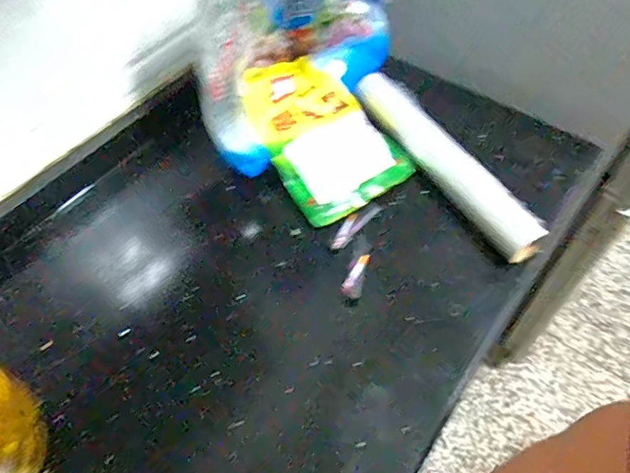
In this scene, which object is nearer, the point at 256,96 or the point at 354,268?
the point at 354,268

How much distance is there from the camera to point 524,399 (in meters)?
1.218

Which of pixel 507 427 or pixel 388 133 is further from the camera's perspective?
pixel 507 427

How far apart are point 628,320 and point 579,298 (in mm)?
133

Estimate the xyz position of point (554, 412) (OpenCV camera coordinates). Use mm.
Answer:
(581, 429, 1200)

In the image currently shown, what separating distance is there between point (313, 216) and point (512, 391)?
36.53 inches

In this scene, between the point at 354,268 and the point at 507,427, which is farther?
the point at 507,427

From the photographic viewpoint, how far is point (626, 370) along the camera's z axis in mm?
1257

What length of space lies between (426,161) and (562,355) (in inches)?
37.82

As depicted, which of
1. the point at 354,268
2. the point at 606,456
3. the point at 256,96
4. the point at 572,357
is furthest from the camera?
the point at 572,357

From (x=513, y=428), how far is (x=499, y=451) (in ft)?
0.228

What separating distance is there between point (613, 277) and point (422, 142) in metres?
1.121

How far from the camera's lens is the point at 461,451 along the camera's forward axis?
3.765 feet

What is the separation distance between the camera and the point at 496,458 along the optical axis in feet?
3.713

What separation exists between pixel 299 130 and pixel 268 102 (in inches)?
1.99

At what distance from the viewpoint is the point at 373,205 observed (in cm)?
56.1

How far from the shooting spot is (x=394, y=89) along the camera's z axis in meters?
0.622

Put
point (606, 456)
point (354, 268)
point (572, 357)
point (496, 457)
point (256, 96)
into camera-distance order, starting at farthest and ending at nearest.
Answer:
point (572, 357), point (496, 457), point (256, 96), point (354, 268), point (606, 456)

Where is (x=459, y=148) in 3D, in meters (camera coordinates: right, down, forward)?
(0.167, -0.102, 0.570)

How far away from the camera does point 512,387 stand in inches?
48.61

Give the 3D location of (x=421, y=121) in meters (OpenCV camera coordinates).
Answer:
(0.130, -0.140, 0.602)

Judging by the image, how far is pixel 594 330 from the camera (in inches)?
52.25

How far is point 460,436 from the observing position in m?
1.165
